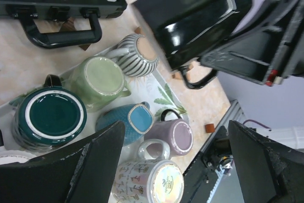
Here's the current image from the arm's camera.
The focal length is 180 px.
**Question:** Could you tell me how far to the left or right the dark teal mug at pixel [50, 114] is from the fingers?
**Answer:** Best guess: 17.0cm left.

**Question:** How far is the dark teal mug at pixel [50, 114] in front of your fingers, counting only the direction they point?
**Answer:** About 6.3cm along the axis.

